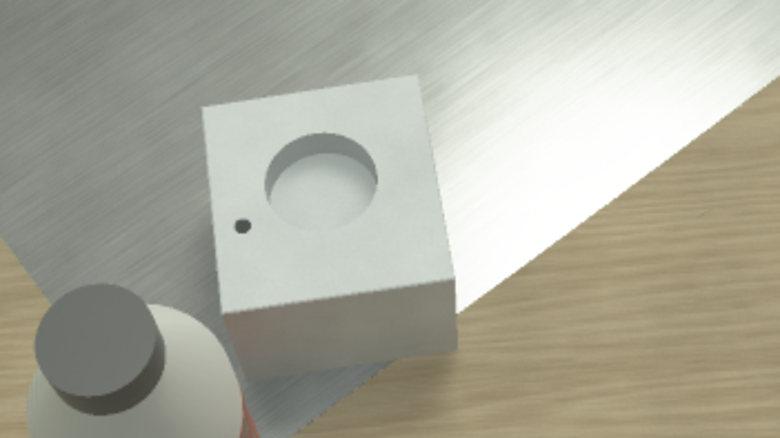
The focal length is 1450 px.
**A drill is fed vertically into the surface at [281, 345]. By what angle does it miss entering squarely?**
approx. 90 deg

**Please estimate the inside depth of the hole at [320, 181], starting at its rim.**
approx. 1.3 centimetres

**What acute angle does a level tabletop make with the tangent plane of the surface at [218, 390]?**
approx. 60 deg

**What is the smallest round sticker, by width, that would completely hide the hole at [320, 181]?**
approx. 3.6 centimetres

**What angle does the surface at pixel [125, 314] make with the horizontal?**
approx. 0 deg

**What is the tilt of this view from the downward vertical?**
approx. 29 deg

